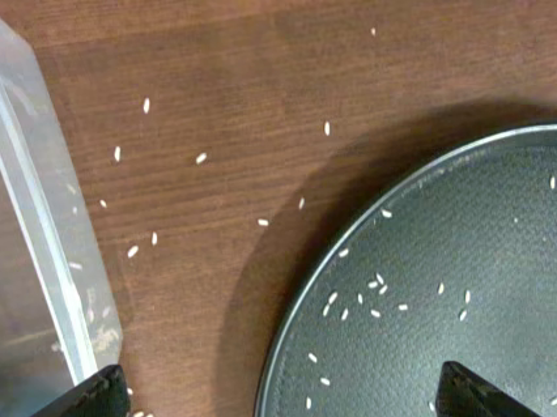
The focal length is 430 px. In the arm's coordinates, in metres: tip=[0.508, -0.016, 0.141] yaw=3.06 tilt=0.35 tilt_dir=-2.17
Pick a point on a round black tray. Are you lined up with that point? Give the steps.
Round black tray: pixel (521, 263)
Where the gripper would land: (236, 255)
Error right in the picture ≈ 0.182 m
Error up in the picture ≈ -0.009 m
Picture right, in the arm's axes = (cos(yaw), sin(yaw)) = (cos(3.06), sin(3.06)) = (-0.997, 0.082)
Picture up, in the arm's axes = (-sin(yaw), cos(yaw)) = (-0.082, -0.997)
Move = error right × picture right + error up × picture up = 0.182 × (-0.997, 0.082) + (-0.009) × (-0.082, -0.997) = (-0.181, 0.024) m
Goal = tip + move = (0.508, -0.016) + (-0.181, 0.024) = (0.327, 0.008) m
Length of the move = √((-0.181)² + 0.024²) = 0.183 m
Lined up (within 0.02 m)? 0.183 ≥ 0.02, so no
